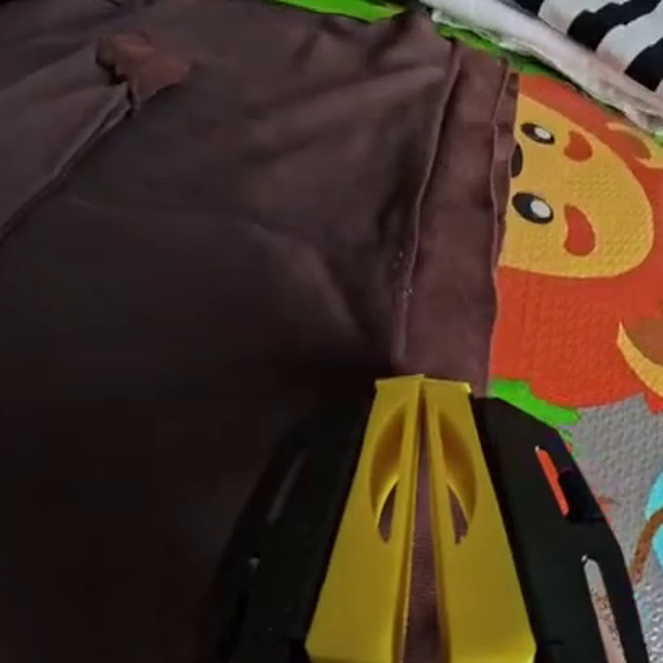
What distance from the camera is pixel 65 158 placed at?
1.187 ft

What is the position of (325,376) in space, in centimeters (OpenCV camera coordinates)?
(-0.4, 2.8, 29.1)

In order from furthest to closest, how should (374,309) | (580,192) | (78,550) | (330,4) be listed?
1. (330,4)
2. (580,192)
3. (374,309)
4. (78,550)

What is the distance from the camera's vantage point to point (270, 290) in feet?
1.049

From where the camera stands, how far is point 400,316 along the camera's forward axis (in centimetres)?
31.3

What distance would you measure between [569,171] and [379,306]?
0.947 feet

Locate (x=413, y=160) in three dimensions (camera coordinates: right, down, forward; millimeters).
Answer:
(68, -154, 394)

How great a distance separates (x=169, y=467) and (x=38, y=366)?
0.121 meters

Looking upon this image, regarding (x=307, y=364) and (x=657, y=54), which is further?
(x=657, y=54)

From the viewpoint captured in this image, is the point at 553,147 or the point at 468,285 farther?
the point at 553,147

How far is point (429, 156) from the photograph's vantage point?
1.302 ft

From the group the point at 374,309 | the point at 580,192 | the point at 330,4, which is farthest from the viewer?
the point at 330,4

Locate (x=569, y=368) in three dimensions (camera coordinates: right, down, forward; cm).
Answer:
(17.5, 2.4, 30.9)

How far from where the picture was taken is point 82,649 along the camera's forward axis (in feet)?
0.677

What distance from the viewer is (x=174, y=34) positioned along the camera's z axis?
494mm

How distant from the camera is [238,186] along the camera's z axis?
0.368m

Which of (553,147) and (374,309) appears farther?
(553,147)

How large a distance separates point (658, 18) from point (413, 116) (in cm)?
55.9

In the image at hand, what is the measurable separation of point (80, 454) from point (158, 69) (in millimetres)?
366

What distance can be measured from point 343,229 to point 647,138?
0.482 metres

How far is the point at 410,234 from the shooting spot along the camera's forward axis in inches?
13.66

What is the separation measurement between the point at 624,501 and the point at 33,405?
40.6 centimetres

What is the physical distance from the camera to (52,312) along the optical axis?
0.303m
